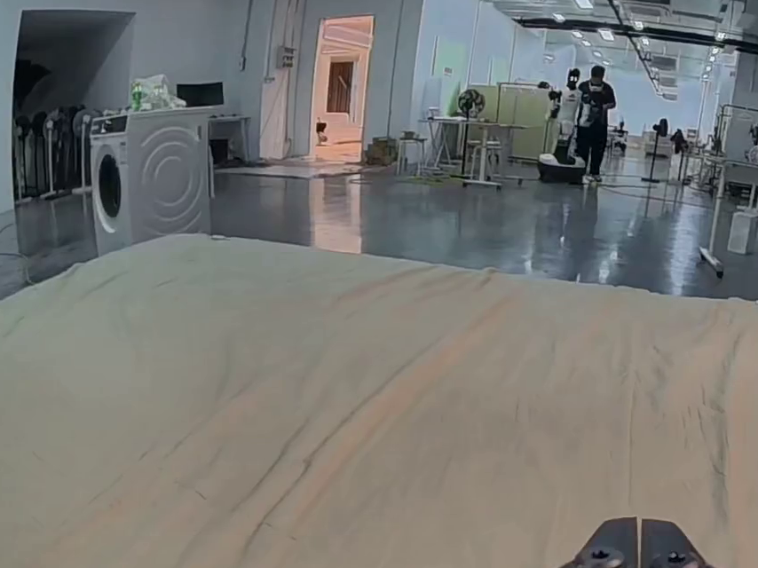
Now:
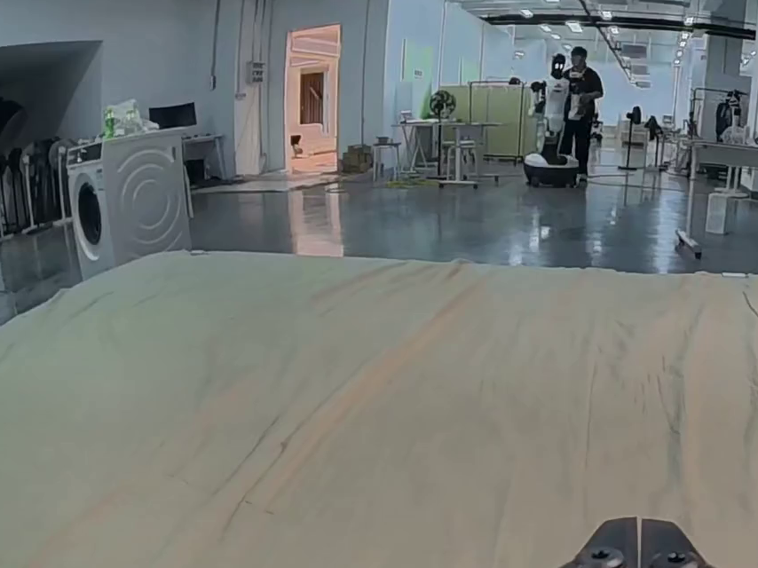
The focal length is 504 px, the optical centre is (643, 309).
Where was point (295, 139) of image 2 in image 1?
[320, 127]
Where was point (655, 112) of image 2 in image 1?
[681, 125]
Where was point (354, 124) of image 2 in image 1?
[381, 116]
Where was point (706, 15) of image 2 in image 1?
[737, 32]
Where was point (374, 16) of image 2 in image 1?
[407, 10]
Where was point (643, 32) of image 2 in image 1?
[674, 44]
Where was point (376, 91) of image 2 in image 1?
[405, 85]
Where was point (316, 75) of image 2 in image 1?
[346, 65]
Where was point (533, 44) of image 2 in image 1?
[564, 49]
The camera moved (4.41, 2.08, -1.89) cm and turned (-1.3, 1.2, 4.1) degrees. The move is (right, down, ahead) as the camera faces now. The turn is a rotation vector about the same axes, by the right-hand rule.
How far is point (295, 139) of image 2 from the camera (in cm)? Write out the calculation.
Match in image 1: (320, 127)
Lens distortion: too large to triangulate
Estimated depth ≈ 606.5 cm
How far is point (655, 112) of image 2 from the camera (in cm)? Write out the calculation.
Match in image 1: (681, 125)
Lens distortion: too large to triangulate
Estimated depth ≈ 669.5 cm
